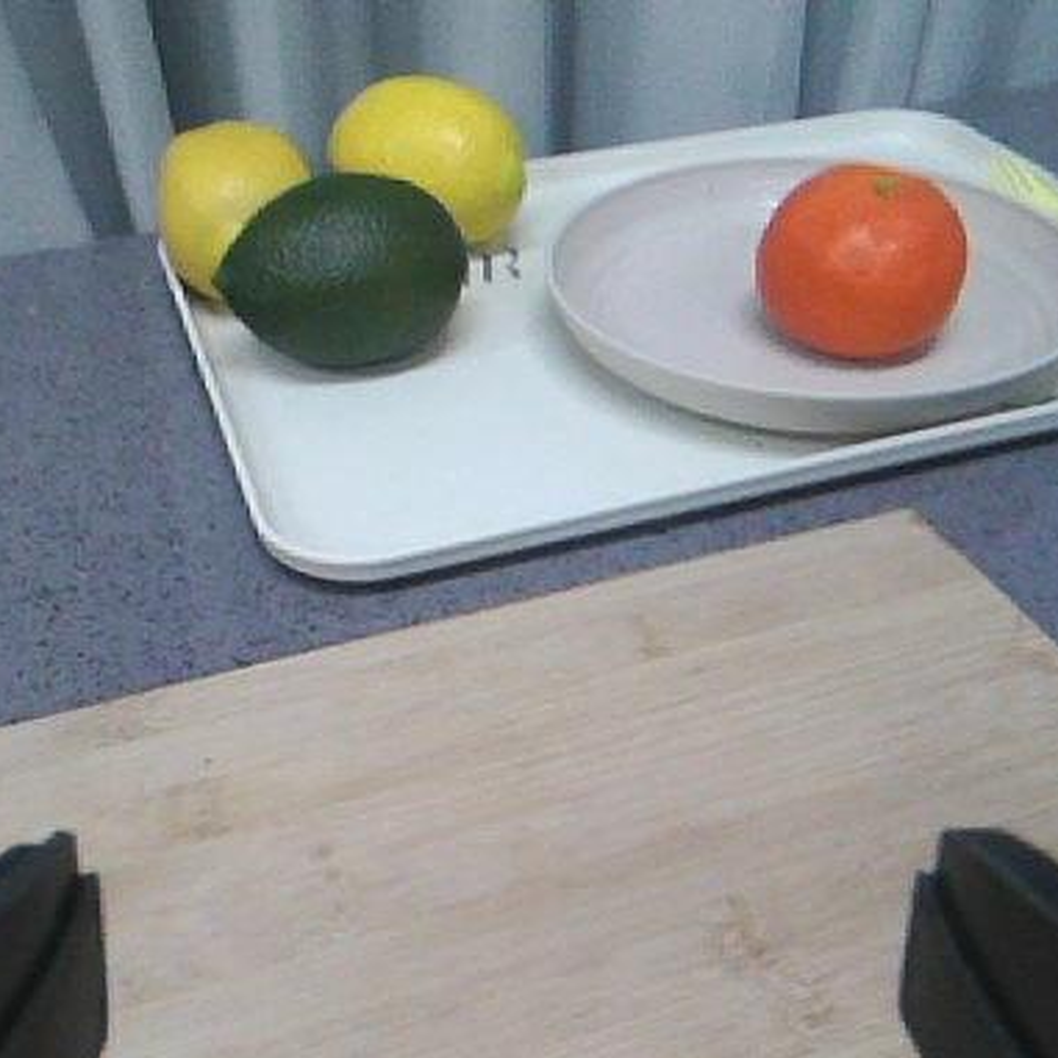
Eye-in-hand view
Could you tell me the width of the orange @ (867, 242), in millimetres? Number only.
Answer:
70
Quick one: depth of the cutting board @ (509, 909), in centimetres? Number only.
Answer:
29.3
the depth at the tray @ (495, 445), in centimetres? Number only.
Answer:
46.0
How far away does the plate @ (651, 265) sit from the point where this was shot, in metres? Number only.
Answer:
0.566
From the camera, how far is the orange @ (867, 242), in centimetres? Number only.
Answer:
45.8
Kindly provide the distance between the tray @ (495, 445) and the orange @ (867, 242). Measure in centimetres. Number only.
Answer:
14.2
